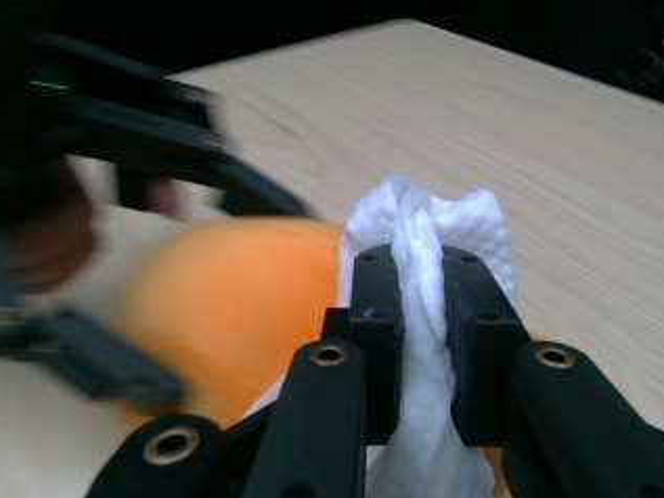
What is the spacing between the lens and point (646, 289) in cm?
25.7

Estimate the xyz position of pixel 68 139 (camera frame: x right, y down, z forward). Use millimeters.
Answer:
(-85, -35, 153)

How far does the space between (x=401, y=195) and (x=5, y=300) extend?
0.100 m

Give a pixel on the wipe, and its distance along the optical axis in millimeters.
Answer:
(428, 220), 105 millimeters

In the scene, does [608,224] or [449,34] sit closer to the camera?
[608,224]

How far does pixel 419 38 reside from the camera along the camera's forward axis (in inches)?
24.13

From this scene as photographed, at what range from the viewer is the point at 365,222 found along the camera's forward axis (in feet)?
0.375

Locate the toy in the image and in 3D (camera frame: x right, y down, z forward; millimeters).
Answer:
(229, 302), at (-25, 13, 112)

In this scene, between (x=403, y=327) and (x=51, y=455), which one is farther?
(x=51, y=455)

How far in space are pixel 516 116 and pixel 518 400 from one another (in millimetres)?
425

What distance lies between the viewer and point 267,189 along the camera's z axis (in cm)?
16.2

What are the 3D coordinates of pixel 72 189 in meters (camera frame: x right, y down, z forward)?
(-0.097, -0.023, 0.179)

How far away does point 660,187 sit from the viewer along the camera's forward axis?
1.095 feet

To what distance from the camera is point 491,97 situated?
18.34 inches

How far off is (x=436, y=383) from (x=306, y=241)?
6.0cm

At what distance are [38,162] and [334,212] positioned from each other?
0.642 feet

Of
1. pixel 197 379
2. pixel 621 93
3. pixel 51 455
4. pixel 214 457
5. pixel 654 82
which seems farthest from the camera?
pixel 654 82

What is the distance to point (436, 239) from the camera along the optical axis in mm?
101

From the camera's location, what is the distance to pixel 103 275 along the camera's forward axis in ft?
0.944
